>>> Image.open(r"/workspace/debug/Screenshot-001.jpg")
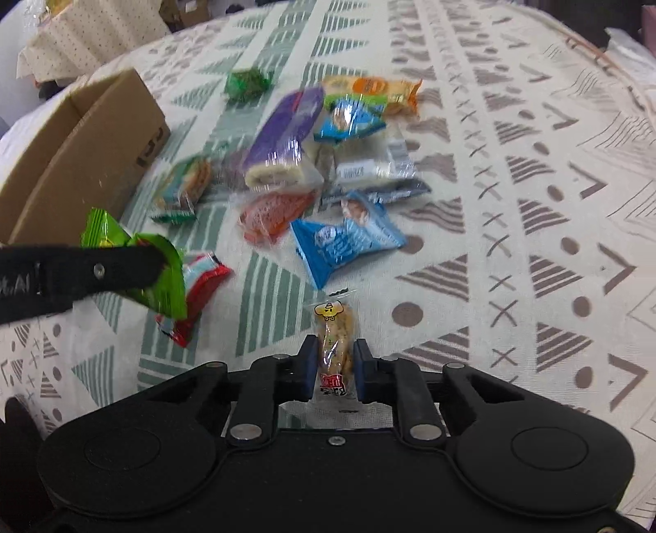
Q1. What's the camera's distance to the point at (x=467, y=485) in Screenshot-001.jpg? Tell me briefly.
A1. 4.0 cm, roughly.

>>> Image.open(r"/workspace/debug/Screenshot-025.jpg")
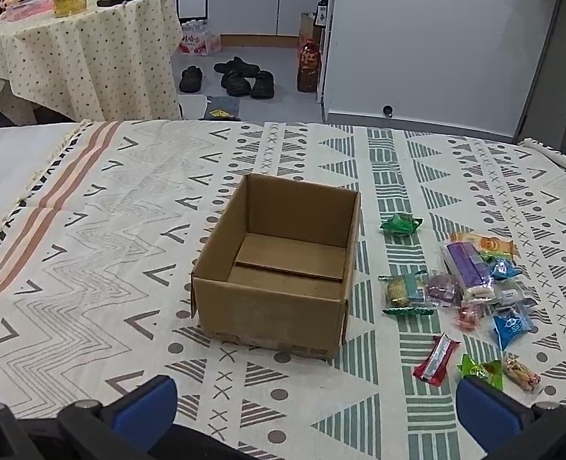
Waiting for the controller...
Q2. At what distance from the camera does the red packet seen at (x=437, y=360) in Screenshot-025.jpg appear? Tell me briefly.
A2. Roughly 43.6 cm.

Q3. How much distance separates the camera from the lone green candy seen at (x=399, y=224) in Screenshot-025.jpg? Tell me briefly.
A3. 60.4 cm or so.

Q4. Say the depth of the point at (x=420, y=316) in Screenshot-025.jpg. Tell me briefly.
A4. 49.9 cm or so.

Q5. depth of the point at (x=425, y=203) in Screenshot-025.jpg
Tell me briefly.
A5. 69.3 cm.

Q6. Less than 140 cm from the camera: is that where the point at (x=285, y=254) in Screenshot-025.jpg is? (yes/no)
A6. yes

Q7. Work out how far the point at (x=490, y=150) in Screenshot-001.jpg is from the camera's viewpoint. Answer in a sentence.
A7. Its depth is about 21.5 cm.

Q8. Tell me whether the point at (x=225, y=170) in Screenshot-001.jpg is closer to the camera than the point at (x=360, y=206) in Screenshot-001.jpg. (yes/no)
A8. no

